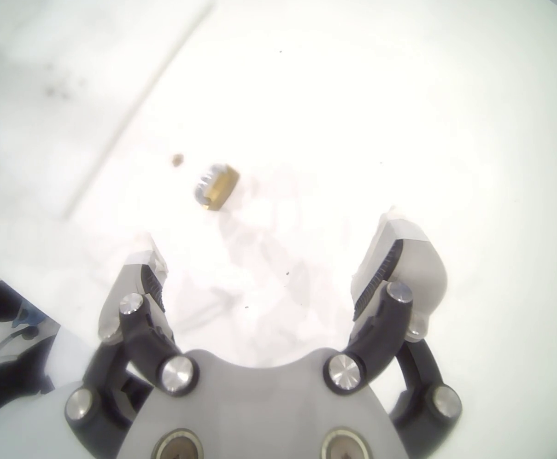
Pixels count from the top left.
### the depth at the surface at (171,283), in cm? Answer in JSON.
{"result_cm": 23.4}

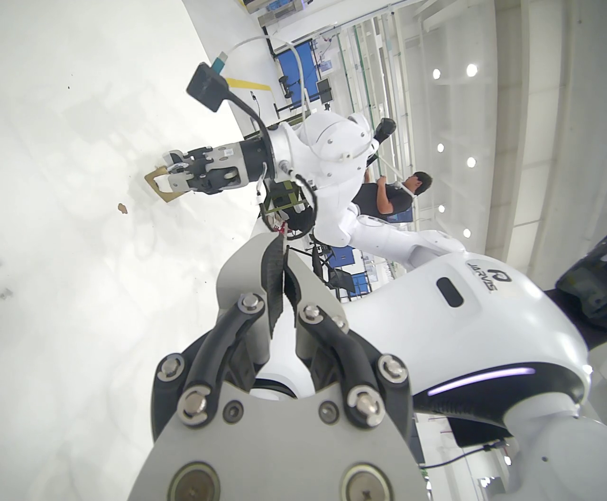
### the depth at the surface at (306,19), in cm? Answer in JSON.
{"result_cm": 407.6}

